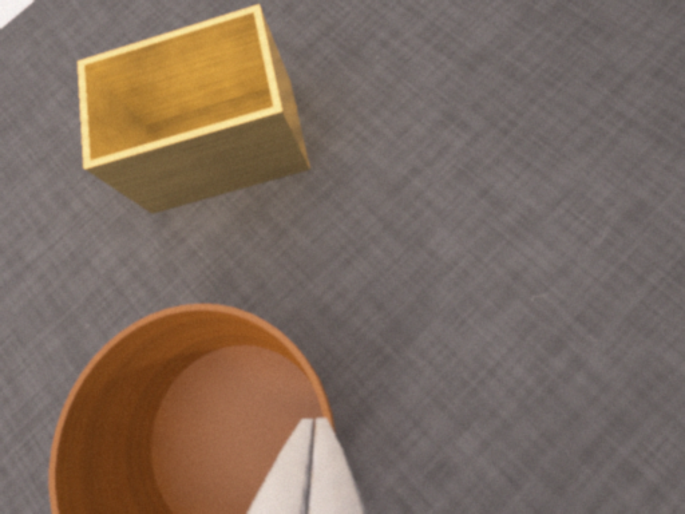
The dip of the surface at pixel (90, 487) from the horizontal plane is 80°.
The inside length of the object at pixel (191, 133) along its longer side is 8.6 centimetres.
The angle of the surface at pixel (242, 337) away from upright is 13°.
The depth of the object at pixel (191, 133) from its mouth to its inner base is 5.3 centimetres.
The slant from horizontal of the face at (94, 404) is 81°.
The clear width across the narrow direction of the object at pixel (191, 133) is 5.3 centimetres.
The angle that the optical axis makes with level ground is 72°.
